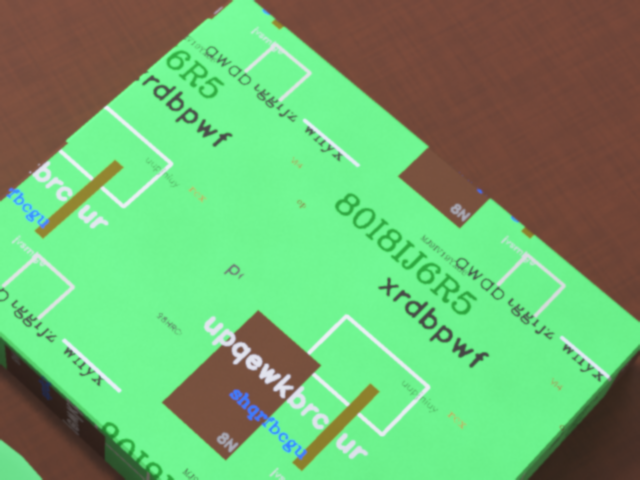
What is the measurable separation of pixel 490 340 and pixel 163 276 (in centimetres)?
8.9

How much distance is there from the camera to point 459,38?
602 mm

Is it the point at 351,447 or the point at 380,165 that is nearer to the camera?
the point at 351,447

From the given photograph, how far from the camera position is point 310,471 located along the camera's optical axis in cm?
51.4

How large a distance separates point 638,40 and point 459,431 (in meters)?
0.153

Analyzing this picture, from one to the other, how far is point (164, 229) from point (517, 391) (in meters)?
0.104

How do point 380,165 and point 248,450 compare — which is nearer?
point 248,450

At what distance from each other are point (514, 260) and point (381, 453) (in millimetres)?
68

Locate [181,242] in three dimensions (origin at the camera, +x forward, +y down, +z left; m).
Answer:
(0.538, 0.001, 0.037)

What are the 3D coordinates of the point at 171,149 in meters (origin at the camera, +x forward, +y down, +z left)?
(0.550, -0.025, 0.041)

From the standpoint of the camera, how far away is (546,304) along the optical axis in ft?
1.777

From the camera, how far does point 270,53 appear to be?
567 millimetres

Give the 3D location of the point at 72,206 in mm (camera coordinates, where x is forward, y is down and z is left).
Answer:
(539, -9, 67)

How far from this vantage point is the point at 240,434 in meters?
0.516

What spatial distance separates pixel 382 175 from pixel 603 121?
0.080m

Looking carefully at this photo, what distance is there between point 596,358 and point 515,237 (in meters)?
0.041

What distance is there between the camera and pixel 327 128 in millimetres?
558

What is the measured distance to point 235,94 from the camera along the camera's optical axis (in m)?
0.560

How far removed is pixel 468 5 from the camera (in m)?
0.608

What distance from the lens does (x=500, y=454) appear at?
52.1 centimetres
